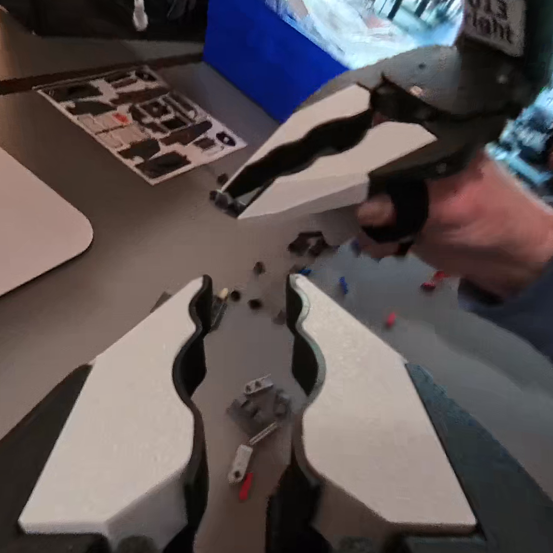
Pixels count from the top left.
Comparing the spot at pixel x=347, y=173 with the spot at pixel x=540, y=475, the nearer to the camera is the spot at pixel x=347, y=173.
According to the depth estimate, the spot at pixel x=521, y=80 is 231 mm from the camera.
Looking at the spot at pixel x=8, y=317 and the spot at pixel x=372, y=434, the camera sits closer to the spot at pixel x=372, y=434.
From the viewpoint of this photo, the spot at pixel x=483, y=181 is 250 mm away.
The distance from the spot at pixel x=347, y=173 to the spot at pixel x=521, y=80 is 104 mm.
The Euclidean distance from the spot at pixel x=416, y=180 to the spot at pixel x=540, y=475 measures 273 mm.
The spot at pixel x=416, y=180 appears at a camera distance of 219 mm.
